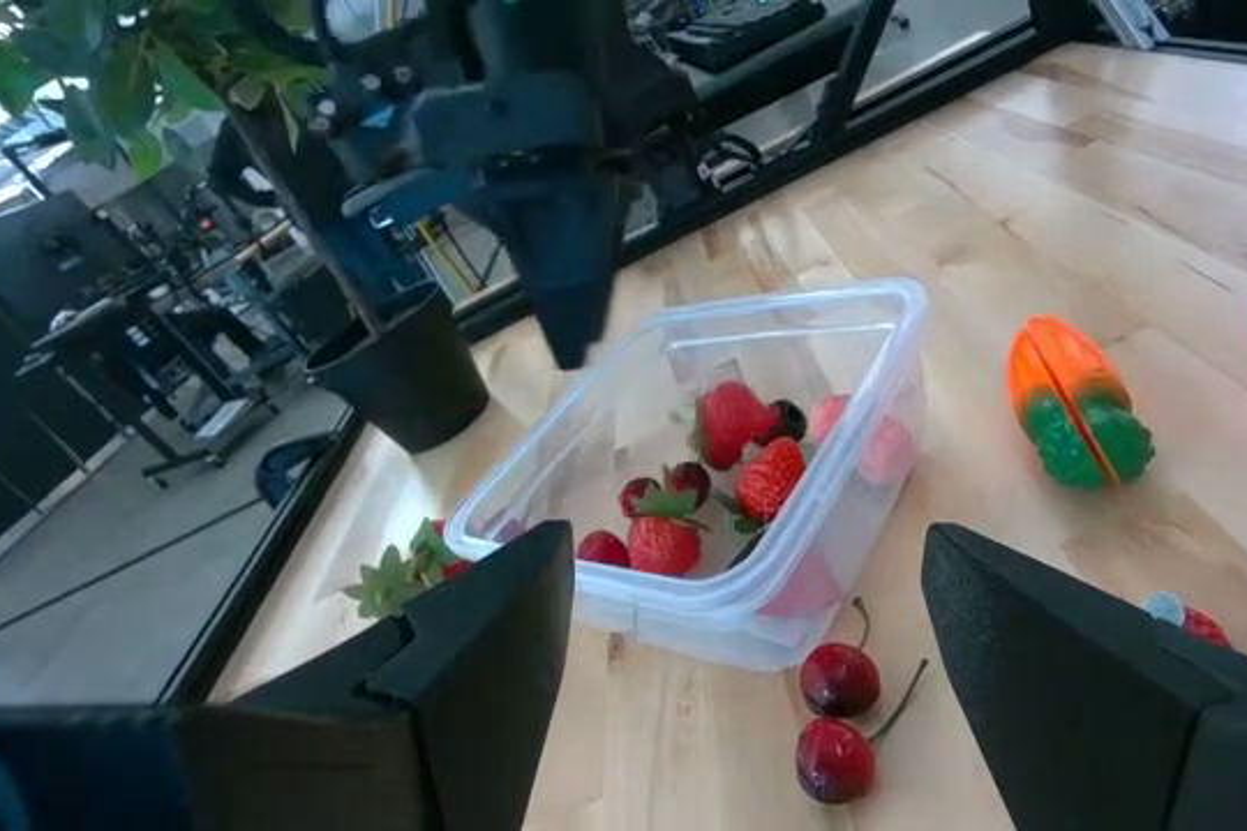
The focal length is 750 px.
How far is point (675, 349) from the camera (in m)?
0.39
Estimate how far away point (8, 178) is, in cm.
326.6
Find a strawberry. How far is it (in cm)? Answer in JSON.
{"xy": [772, 474], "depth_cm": 29.2}
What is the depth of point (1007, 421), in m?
0.31
